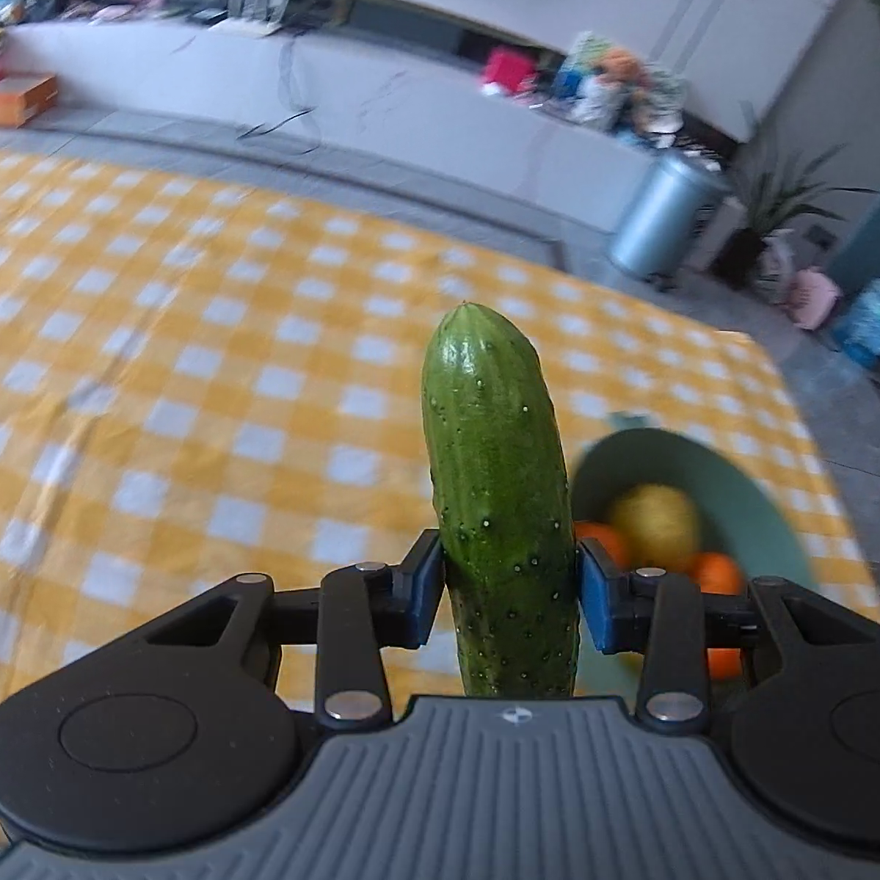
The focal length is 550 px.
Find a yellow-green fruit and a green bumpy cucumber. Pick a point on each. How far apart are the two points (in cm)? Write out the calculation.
Yellow-green fruit: pixel (657, 523), depth ≈ 33.5 cm
Green bumpy cucumber: pixel (490, 427), depth ≈ 12.0 cm
Difference in the image plane ≈ 11.6 cm
Depth difference = 33.5 - 12.0 = 21.5 cm
Distance = sqrt(difference in the image plane^2 + depth difference^2) = sqrt(11.6^2 + 21.5^2) = 24.4 cm
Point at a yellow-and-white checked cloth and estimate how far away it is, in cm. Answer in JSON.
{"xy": [172, 378], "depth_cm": 32.3}
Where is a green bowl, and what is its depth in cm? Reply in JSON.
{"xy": [743, 527], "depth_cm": 37.1}
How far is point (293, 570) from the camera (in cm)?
28.0
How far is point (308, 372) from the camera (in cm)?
37.6
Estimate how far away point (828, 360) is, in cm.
202.1
